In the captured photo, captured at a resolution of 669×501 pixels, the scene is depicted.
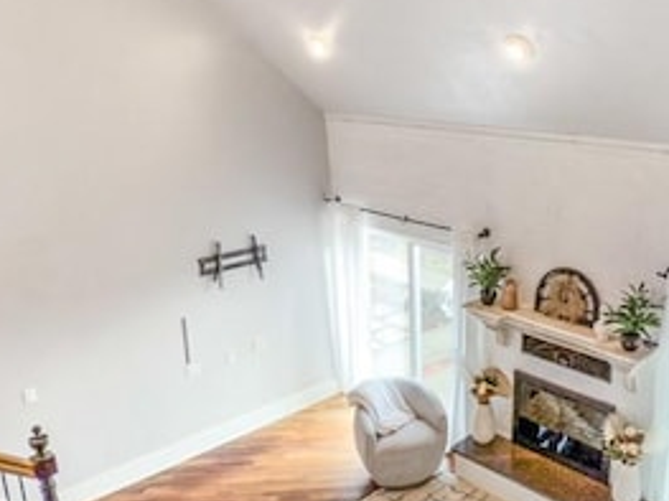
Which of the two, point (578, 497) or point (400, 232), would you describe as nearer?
point (578, 497)

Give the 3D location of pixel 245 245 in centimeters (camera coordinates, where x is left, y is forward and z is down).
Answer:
(71, 644, -4)

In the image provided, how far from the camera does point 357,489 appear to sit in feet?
18.9

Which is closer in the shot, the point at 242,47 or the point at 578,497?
the point at 578,497

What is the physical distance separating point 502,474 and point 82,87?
4.21 m

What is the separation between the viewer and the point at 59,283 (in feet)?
18.3

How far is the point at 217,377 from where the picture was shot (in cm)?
651

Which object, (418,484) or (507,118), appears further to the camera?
(418,484)

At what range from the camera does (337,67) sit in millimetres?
5493

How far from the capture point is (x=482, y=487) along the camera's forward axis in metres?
5.50

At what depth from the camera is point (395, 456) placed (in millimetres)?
5497

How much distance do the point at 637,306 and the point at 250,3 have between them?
3.48 metres

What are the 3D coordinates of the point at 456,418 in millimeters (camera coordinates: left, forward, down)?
(-1116, 6003, 1509)

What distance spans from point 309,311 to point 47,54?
310 centimetres

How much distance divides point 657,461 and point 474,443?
164cm

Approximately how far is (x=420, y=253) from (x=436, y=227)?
63 cm

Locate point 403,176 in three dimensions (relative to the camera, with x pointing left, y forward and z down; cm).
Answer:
(-65, 605, -65)

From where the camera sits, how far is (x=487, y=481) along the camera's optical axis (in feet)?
17.8

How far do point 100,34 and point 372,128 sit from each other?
2.16 metres

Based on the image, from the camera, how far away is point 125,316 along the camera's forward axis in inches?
233

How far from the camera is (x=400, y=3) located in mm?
4058
